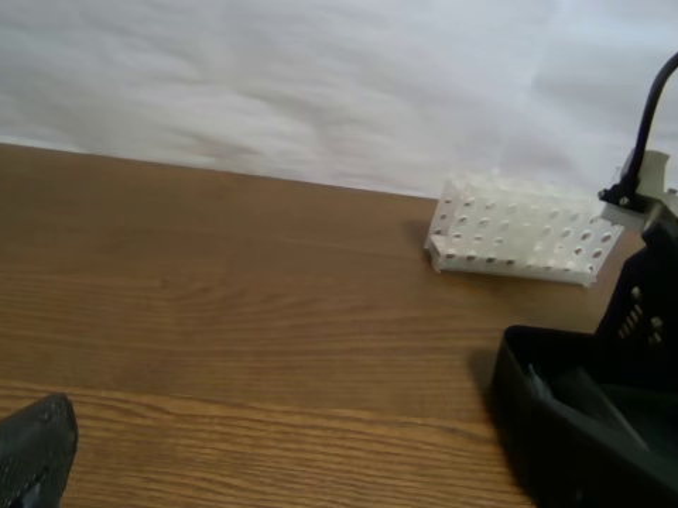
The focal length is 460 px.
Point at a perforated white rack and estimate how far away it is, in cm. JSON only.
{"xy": [517, 227], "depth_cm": 46.3}
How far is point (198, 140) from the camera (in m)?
0.610
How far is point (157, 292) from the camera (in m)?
0.394
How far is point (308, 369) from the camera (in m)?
0.342
